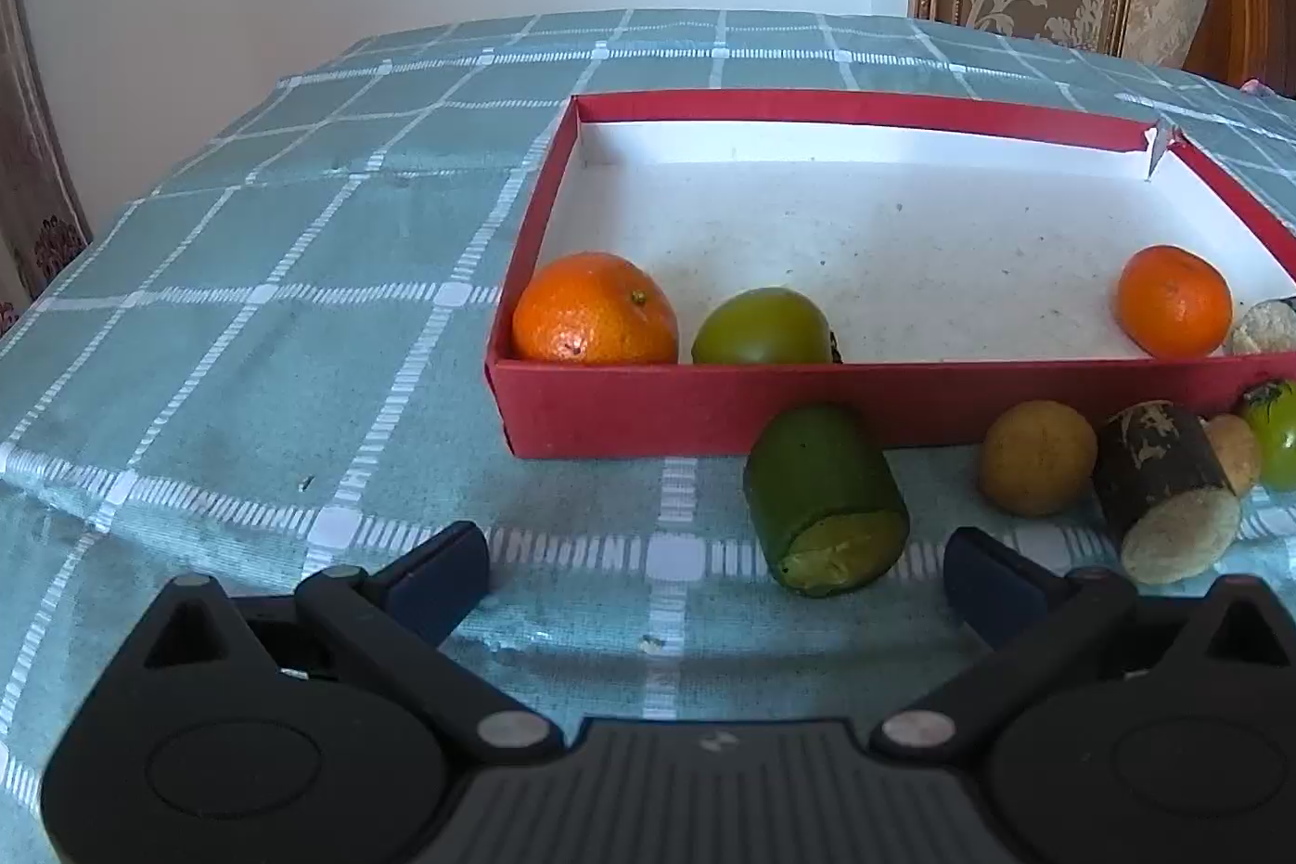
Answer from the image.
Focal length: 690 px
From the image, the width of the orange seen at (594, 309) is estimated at 1.5 in.
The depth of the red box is 6.3 in.
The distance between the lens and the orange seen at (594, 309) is 6.3 in.
